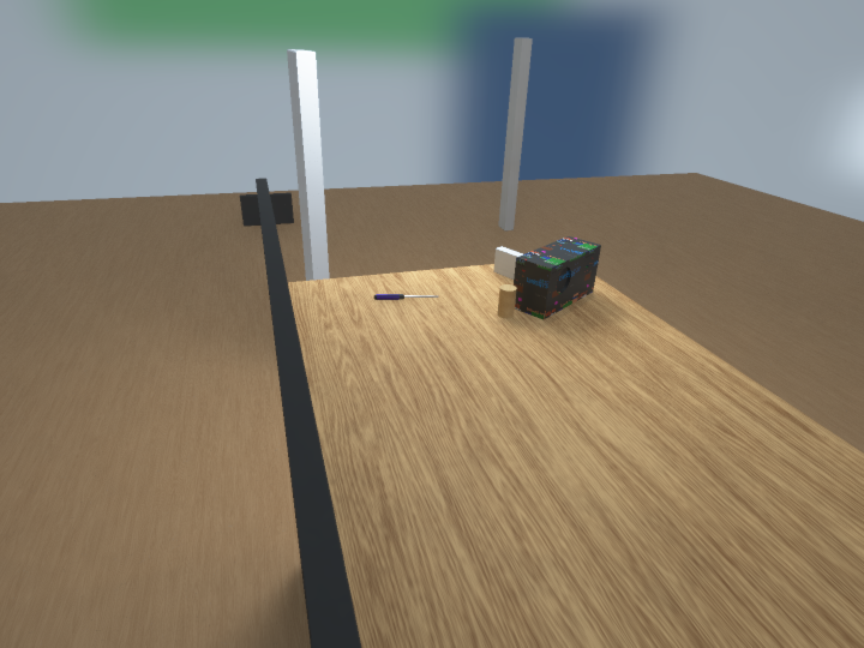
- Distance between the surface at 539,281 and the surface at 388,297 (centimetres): 28.4cm
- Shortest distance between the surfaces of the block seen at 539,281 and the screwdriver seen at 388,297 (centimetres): 13.9cm
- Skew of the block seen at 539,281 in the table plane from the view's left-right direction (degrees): 47 degrees
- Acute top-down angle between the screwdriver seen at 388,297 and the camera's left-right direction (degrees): 5 degrees
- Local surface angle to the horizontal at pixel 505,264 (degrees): 90 degrees
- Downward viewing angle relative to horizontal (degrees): 27 degrees
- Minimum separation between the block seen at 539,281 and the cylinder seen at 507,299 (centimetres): 1.8cm
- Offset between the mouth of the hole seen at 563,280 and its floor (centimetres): 0.7cm
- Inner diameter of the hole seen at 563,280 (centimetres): 5.0cm
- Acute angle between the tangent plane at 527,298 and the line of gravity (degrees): 0 degrees
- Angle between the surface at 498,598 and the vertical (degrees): 90 degrees
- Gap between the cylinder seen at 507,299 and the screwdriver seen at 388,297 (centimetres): 12.1cm
